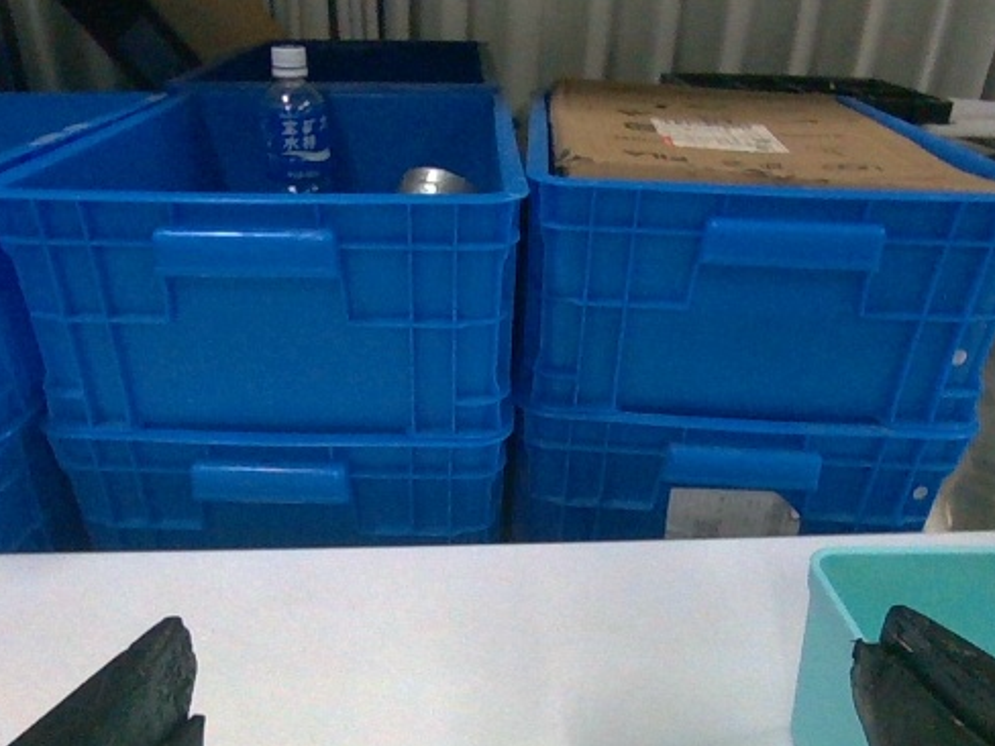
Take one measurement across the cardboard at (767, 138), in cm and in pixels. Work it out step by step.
Real size ~ 29.1 cm
Edge pixels: (552, 127), (920, 146)
Size in pixels = sqrt((920 - 552)**2 + (146 - 127)**2) = 368 px
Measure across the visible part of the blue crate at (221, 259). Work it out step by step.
Real size ~ 29.0 cm
Edge pixels: (15, 259), (512, 259)
Size in pixels = 512 - 15 = 497 px
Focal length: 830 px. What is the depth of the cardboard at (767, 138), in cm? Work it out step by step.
Distance from the camera = focal length * real size / size in pixels = 830 * 29.1 / 368 = 65.6 cm
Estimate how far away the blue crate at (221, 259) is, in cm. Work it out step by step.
Distance from the camera = focal length * real size / size in pixels = 830 * 29.0 / 497 = 48.4 cm
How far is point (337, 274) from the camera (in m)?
0.470
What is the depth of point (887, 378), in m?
0.550
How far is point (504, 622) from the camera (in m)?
0.470
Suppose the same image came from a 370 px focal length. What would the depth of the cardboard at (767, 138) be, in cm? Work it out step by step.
Distance from the camera = focal length * real size / size in pixels = 370 * 29.1 / 368 = 29.3 cm
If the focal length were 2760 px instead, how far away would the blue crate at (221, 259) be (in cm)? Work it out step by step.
Distance from the camera = focal length * real size / size in pixels = 2760 * 29.0 / 497 = 161.0 cm
